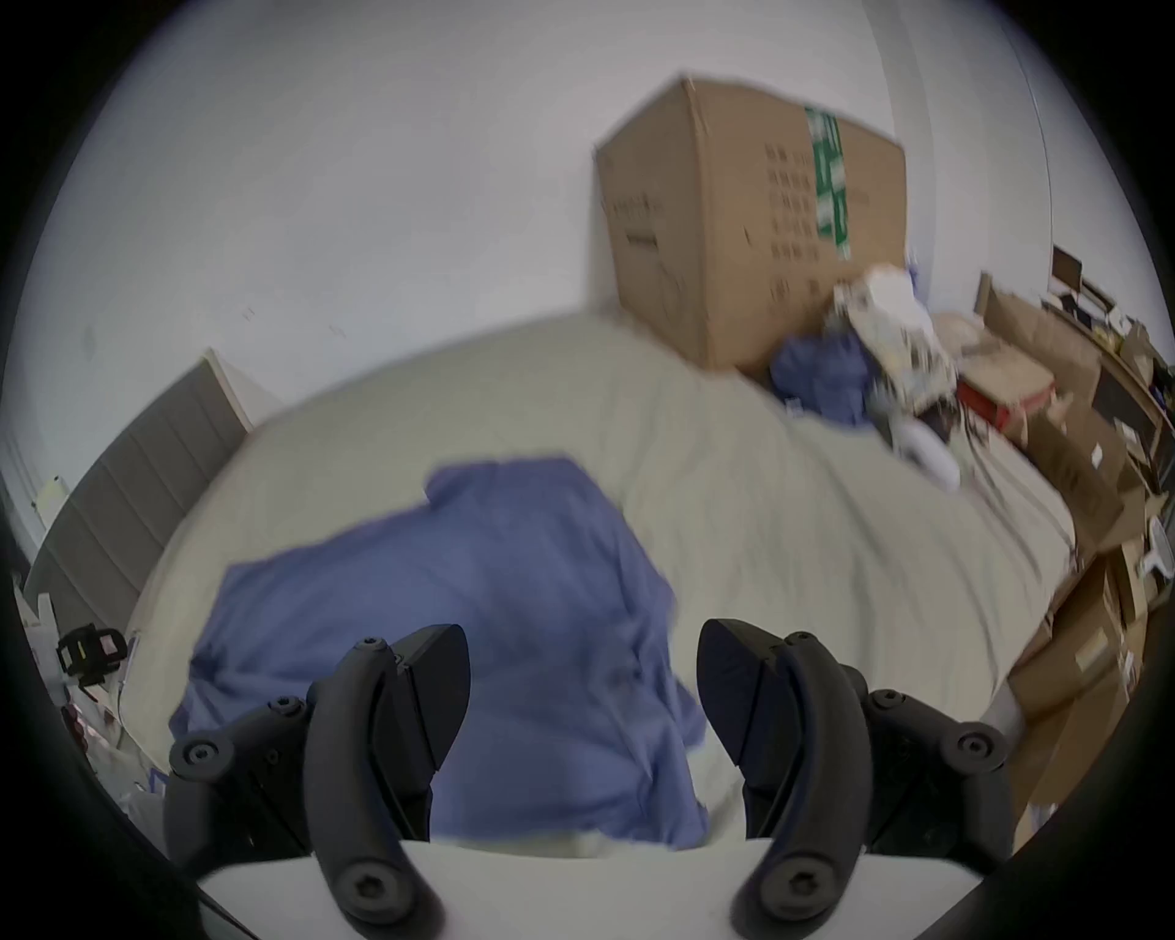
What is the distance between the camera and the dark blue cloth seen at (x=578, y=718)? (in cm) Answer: 21.1
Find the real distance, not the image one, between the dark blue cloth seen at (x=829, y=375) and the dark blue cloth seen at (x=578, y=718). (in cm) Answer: 52.8
